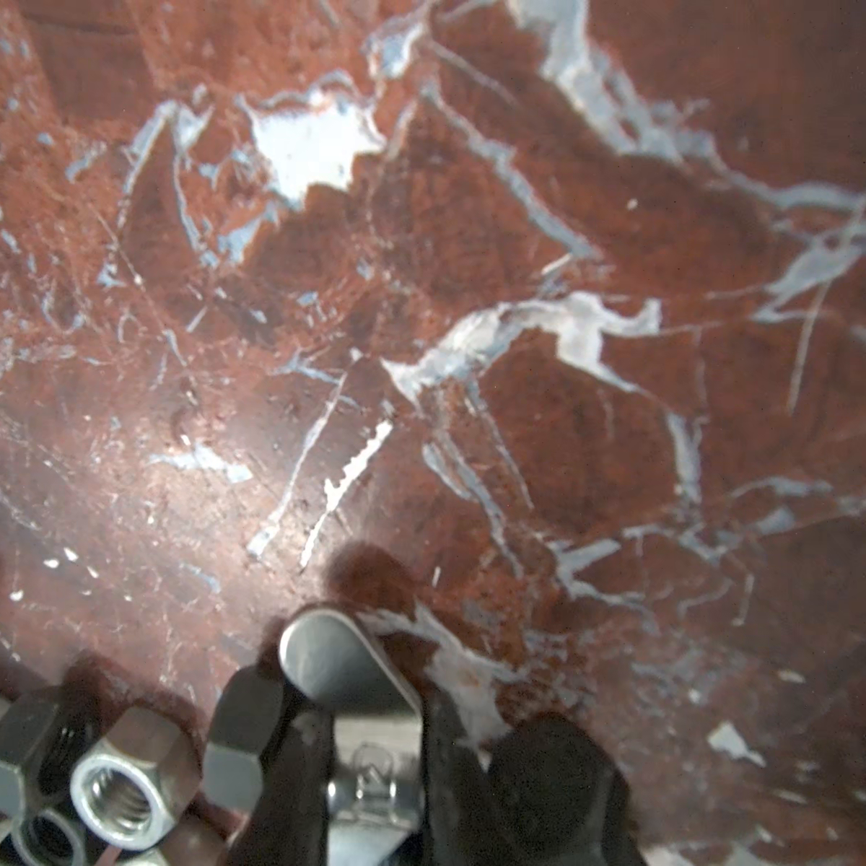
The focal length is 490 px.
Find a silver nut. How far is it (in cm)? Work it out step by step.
Pixel: (136, 780)
Edge pixels: (97, 742), (177, 819)
Size in pixels = √((177 - 97)² + (819 - 742)²) = 111 px
Real size ≈ 2.3 cm
Depth = focal length × real size / size in pixels = 490 × 2.3 / 111 = 10.2 cm
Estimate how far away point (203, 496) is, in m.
0.098
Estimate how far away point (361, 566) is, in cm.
9.3
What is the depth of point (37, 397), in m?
0.102
